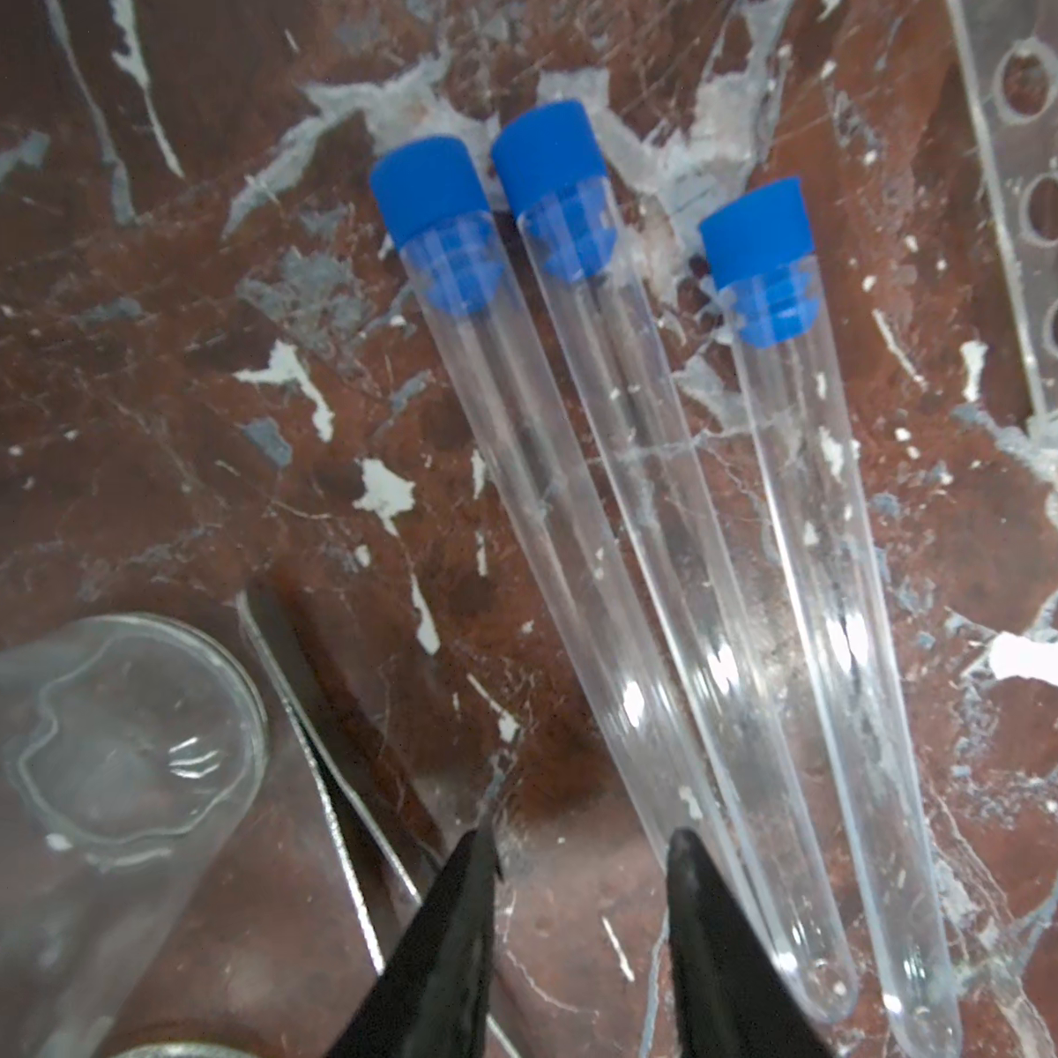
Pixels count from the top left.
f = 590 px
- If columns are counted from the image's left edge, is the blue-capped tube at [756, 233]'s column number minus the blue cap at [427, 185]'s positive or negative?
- positive
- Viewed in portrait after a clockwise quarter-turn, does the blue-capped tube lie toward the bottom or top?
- bottom
